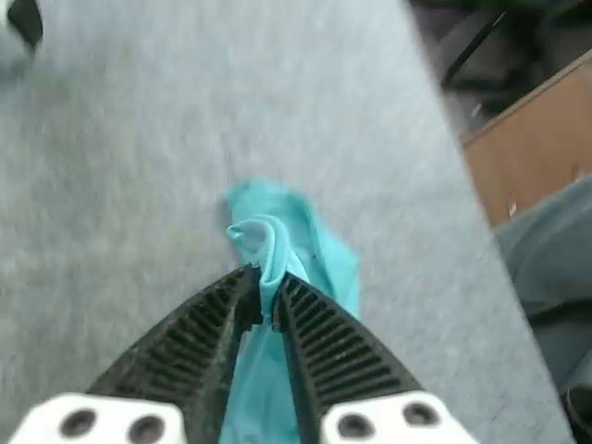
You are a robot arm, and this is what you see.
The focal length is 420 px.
Prompt: Has the spot at (112, 232) got more than 750 millimeters of space between it and the camera? Return a boolean.
Response: False

Prompt: how about the spot at (219, 313), is it farther than 200 millimeters from the camera
Return a boolean.
Response: False

Prompt: what is distance of the spot at (445, 31) to the camera
Answer in mm. Tell me briefly.
Response: Approximately 2010 millimeters.

Prompt: Does the gap between the lens and the spot at (205, 118) exceed 700 millimeters? Return a boolean.
Response: False

Prompt: What's the 3D distance the spot at (112, 232) to the spot at (219, 313) in mm? Tell me briefly.
Response: It comes to 255 millimeters.

Prompt: Find the real distance, not the image one, between the spot at (548, 405) and the spot at (445, 31). Answer in mm. Tell me briefly.
Response: About 1968 millimeters, straight-line.

